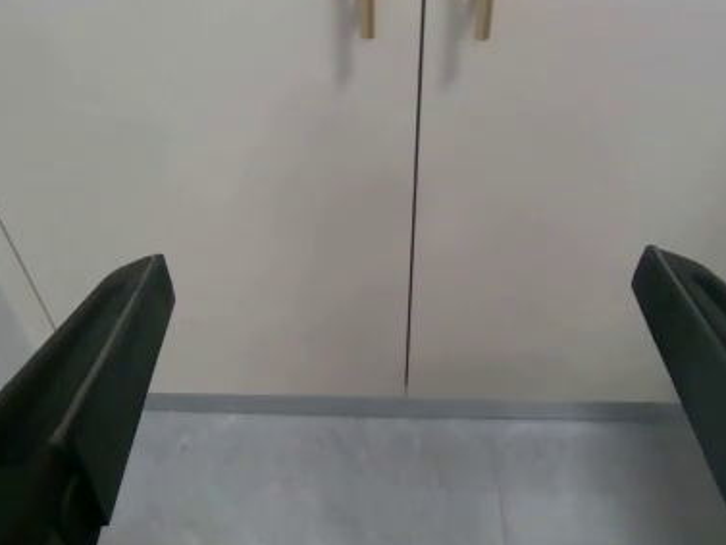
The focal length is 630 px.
For the cabinet doors located at x=430, y=158 versus the surface at x=372, y=507, the deeper object is the surface at x=372, y=507.
For the surface at x=465, y=540 versus the surface at x=103, y=207, the deeper object is the surface at x=465, y=540.
For the surface at x=64, y=203 versus the surface at x=249, y=349, the deeper object is the surface at x=249, y=349.
For the surface at x=222, y=484 versus the surface at x=447, y=126, the deeper object is the surface at x=222, y=484.
